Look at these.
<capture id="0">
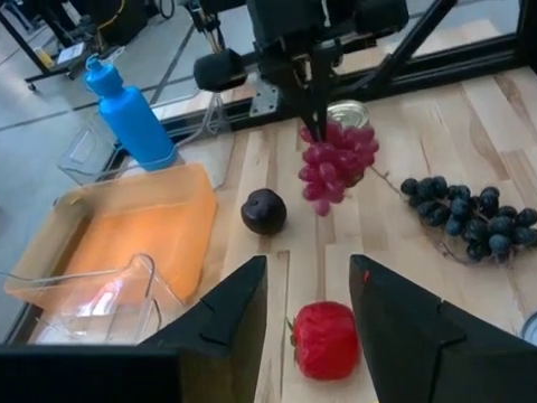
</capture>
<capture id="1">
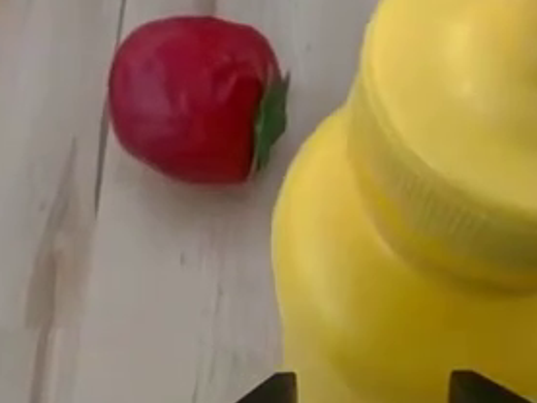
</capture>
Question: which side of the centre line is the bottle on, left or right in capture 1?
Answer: right

